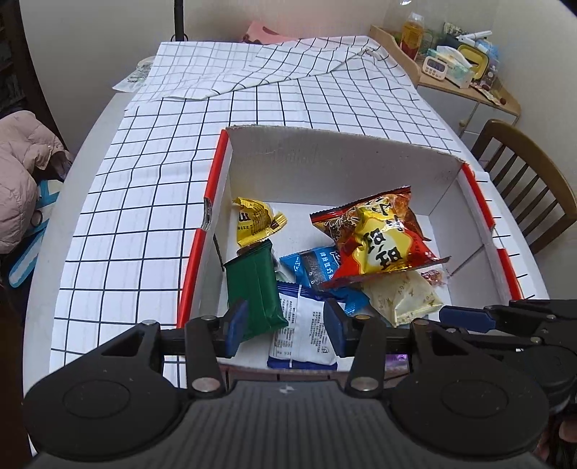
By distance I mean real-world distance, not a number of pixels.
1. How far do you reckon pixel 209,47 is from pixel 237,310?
approximately 732 millimeters
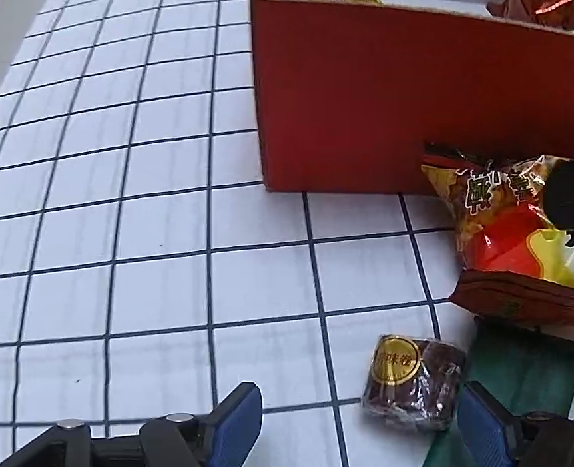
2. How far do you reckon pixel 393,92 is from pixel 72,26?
approximately 304 millimeters
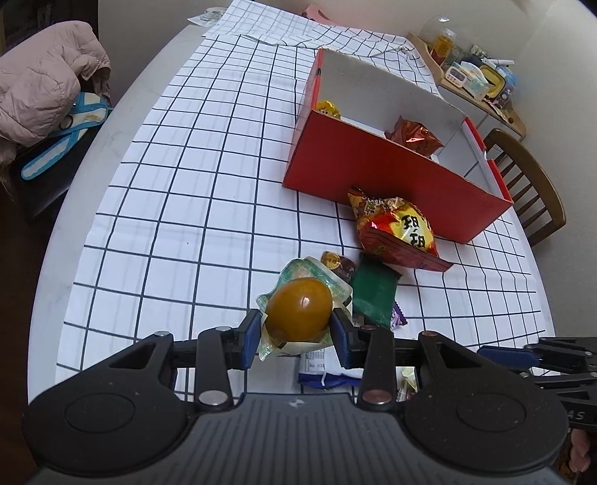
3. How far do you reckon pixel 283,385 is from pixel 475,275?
approximately 311 millimeters
